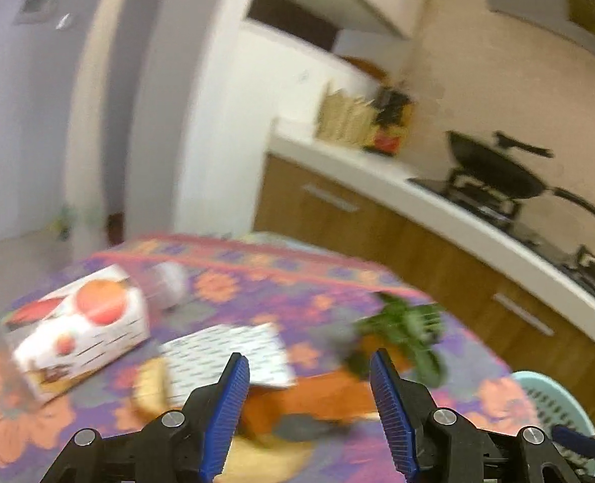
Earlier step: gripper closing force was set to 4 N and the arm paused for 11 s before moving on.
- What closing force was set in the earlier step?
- The closing force was set to 4 N.
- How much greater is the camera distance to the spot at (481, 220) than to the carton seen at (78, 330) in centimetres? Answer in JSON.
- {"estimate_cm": 38.7}
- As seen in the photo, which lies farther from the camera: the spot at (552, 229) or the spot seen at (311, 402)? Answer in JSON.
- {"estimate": "spot at (552, 229)"}
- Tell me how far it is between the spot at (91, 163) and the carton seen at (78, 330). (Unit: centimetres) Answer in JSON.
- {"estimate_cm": 75.7}
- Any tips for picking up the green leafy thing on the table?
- Grip it gently so the leaves don't get crushed or torn.
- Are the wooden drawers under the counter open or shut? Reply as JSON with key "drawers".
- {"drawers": "shut"}
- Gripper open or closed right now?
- Open, fingers apart
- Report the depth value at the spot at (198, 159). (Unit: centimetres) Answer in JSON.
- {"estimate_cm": 63.6}
